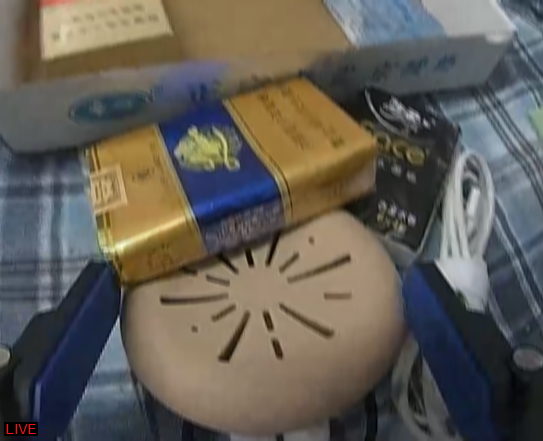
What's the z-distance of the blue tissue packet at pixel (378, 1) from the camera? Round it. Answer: approximately 7 in
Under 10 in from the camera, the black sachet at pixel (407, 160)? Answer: yes
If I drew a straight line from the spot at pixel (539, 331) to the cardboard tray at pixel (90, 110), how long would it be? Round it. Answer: approximately 8 in
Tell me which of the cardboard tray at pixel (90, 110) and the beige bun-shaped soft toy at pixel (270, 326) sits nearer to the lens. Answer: the beige bun-shaped soft toy
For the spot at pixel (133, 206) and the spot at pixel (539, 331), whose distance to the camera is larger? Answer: the spot at pixel (539, 331)
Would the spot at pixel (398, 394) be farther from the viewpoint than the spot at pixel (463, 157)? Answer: no
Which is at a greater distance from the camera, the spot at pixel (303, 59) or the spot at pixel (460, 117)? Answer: the spot at pixel (460, 117)
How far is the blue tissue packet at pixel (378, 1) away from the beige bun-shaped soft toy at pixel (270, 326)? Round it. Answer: approximately 6 in
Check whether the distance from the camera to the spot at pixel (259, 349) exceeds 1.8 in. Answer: yes
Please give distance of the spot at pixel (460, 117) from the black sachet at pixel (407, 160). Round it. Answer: approximately 3 in
